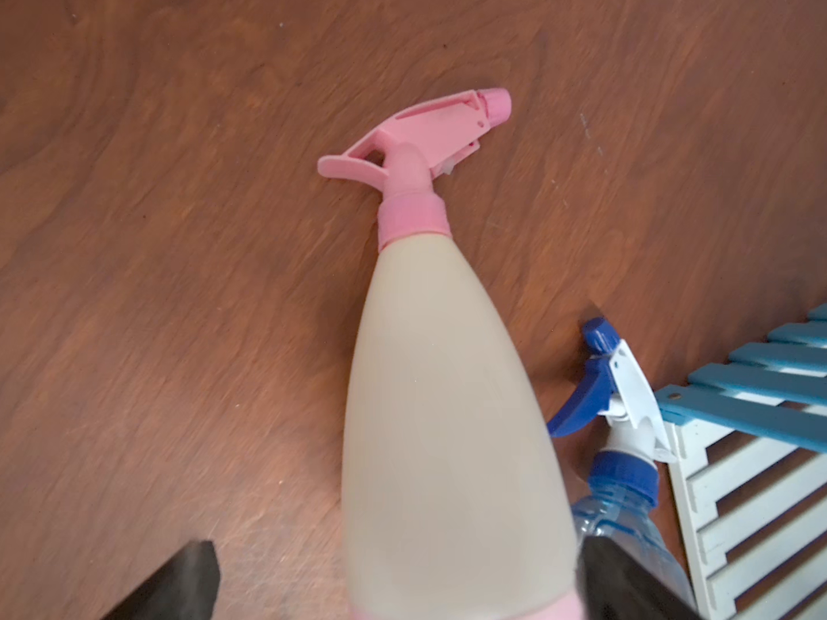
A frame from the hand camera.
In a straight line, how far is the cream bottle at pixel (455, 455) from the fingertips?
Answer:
3.0 cm
